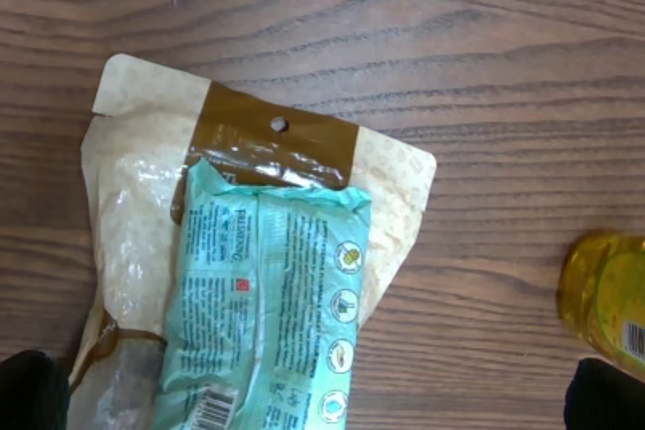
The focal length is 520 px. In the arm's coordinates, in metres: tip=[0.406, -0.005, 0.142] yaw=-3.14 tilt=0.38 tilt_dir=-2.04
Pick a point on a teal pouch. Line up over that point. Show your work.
Teal pouch: pixel (270, 255)
Spot straight below the gripper: (257, 253)
Offset right in the picture ~ 0.005 m
Offset up in the picture ~ -0.002 m
Picture right, in the arm's axes = (cos(yaw), sin(yaw)) = (cos(-3.14), sin(-3.14)) = (-1.000, -0.002)
Picture up, in the arm's axes = (-sin(yaw), cos(yaw)) = (0.002, -1.000)
Move = offset right * picture right + offset up * picture up = 0.005 * (-1.000, -0.002) + (-0.002) * (0.002, -1.000) = (-0.005, 0.002) m
Goal = tip + move = (0.406, -0.005) + (-0.005, 0.002) = (0.401, -0.003) m
Distance to move = sqrt((-0.005)**2 + 0.002**2) = 0.005 m
Lined up before moving (within 0.02 m)? 0.005 < 0.02, so yes
